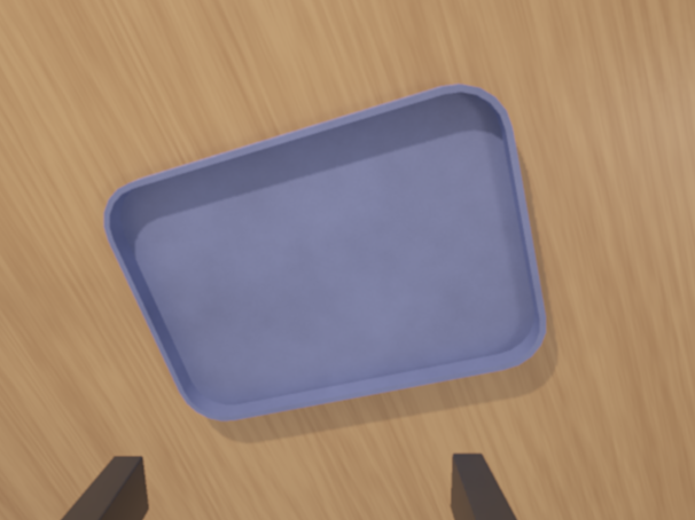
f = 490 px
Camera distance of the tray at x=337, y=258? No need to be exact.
Roughly 0.26 m from the viewpoint.
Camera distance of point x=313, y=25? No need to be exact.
Roughly 0.23 m from the viewpoint.
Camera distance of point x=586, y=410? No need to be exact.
Roughly 0.28 m from the viewpoint.
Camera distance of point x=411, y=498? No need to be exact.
Roughly 0.31 m from the viewpoint.
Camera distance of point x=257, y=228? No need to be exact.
Roughly 0.26 m from the viewpoint.
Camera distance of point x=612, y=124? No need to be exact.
Roughly 0.23 m from the viewpoint.
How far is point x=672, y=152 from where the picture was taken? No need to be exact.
I'd estimate 0.23 m.
